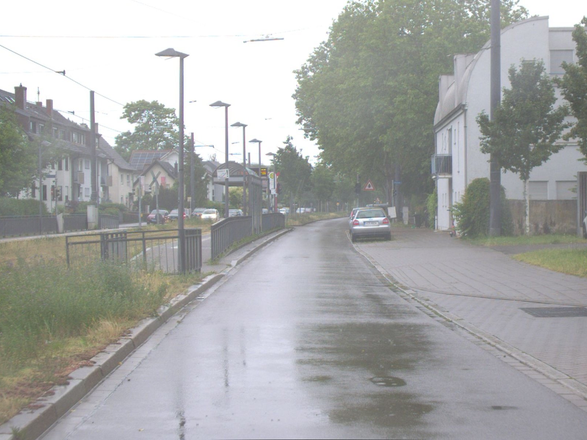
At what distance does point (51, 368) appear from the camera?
10.2m

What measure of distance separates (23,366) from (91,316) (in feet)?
9.62

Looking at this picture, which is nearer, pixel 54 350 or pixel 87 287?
pixel 54 350

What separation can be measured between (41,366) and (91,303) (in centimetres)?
364

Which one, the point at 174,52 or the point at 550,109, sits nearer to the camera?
the point at 174,52

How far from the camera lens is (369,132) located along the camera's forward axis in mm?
75697

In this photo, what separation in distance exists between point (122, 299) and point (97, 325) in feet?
5.03

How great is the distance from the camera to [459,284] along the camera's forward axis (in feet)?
77.7

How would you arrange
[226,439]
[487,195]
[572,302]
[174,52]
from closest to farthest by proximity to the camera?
[226,439], [572,302], [174,52], [487,195]

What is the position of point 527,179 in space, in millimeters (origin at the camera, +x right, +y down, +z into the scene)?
(9959, -1701, 53405)

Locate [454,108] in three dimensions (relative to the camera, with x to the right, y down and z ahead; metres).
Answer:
(8.24, -5.67, 64.22)

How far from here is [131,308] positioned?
14.8 metres

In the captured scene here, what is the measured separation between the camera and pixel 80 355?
11.5 m

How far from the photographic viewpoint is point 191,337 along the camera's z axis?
566 inches

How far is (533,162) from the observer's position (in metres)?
45.4

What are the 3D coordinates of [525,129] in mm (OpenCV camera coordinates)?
(8460, -3253, 45636)

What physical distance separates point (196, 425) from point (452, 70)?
65.3m

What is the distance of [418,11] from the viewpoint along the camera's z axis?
77.8m

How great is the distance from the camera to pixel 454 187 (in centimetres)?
6604

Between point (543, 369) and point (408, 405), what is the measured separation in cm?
263

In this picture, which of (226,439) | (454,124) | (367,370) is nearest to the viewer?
(226,439)

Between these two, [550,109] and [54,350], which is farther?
[550,109]

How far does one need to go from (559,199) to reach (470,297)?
29710 millimetres
